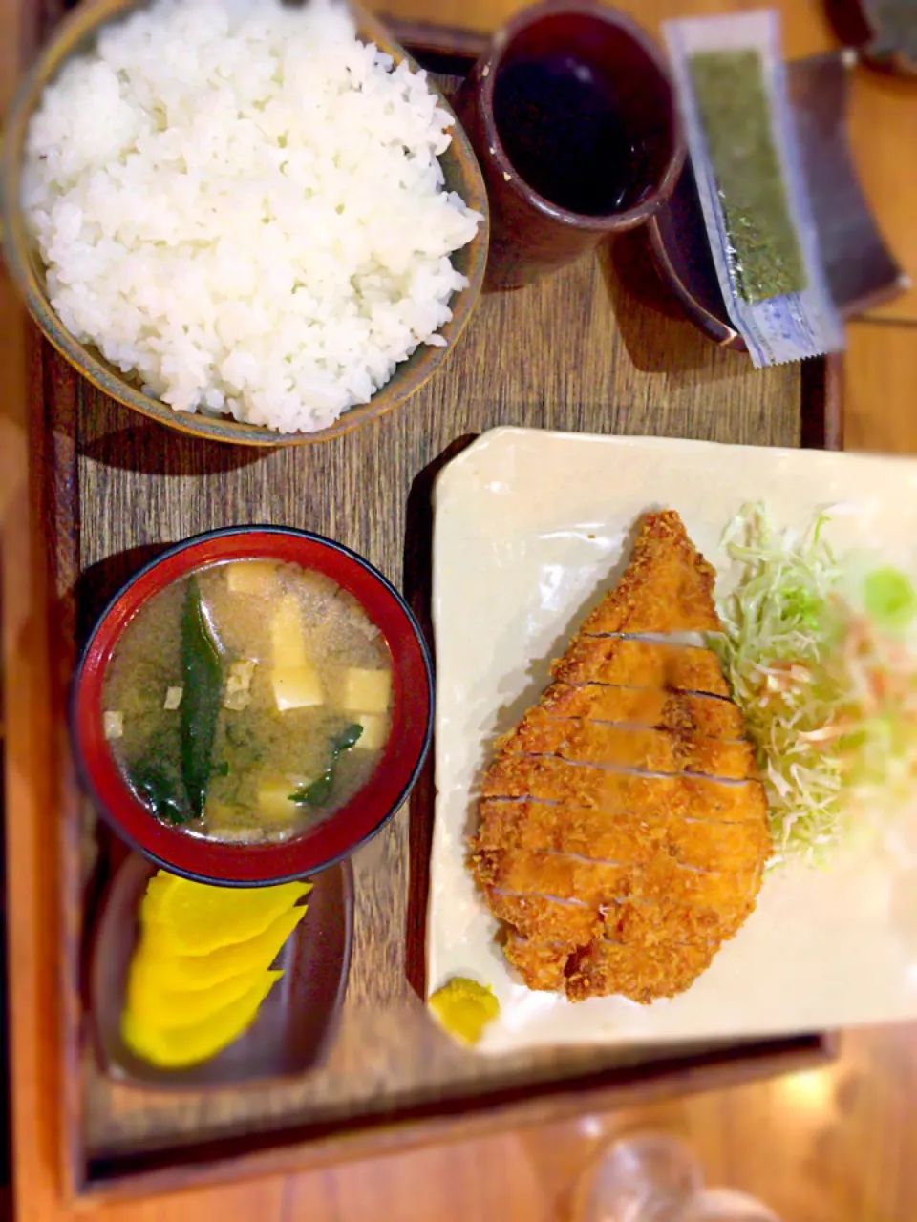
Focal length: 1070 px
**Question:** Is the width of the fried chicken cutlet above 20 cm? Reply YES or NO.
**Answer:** NO

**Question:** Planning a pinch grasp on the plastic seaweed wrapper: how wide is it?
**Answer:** Approximately 3.3 cm

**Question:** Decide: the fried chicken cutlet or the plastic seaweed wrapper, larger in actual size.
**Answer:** The fried chicken cutlet

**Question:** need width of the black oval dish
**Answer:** Approximately 8.3 cm

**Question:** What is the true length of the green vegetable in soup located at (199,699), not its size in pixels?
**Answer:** Approximately 7.3 cm

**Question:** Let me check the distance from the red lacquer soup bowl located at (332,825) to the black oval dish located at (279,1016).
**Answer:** Approximately 6.8 cm

